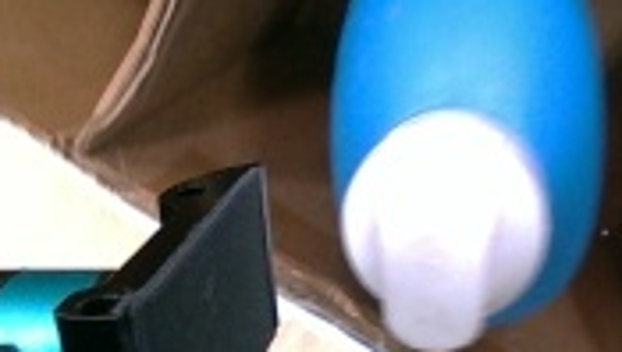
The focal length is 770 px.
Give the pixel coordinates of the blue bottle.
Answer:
(478, 126)

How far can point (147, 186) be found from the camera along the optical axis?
0.175 m

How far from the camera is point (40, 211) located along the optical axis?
1.387 ft

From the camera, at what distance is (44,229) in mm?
427

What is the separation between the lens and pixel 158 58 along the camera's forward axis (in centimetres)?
18.0
